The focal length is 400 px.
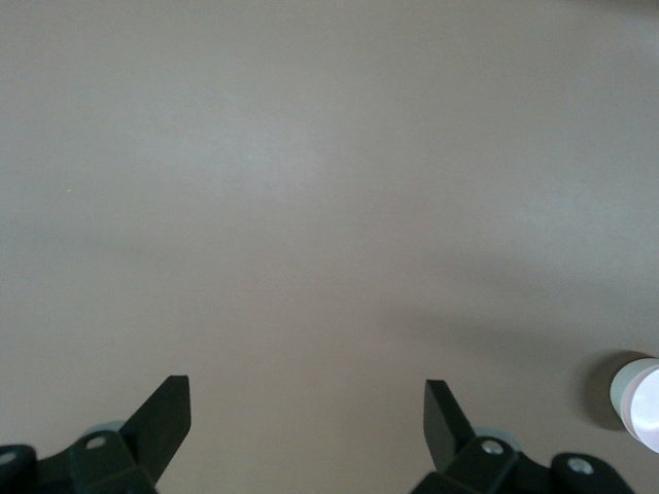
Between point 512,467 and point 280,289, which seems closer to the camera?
point 512,467

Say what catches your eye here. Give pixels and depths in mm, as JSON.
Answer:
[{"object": "pale bowl", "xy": [638, 404], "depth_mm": 504}]

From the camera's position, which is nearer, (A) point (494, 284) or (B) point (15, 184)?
(A) point (494, 284)

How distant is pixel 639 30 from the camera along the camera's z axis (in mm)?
514

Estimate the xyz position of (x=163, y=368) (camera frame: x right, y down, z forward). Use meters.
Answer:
(-0.262, 0.182, 0.614)

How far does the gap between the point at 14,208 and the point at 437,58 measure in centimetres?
66.6

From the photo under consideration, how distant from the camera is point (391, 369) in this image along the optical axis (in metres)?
0.583

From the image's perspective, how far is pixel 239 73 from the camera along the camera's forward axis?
22.15 inches

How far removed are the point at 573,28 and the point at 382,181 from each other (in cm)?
31.7

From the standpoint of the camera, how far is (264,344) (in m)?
0.597

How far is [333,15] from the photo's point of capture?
0.544 m

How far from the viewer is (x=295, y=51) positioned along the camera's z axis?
553 mm

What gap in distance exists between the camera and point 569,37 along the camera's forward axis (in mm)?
521

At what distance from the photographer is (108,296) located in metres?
0.611

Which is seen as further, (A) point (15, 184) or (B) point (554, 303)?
(A) point (15, 184)

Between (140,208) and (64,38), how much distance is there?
26.9 centimetres

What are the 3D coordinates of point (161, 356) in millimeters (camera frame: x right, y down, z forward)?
(-265, 162, 613)

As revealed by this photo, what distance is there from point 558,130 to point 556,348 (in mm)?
302
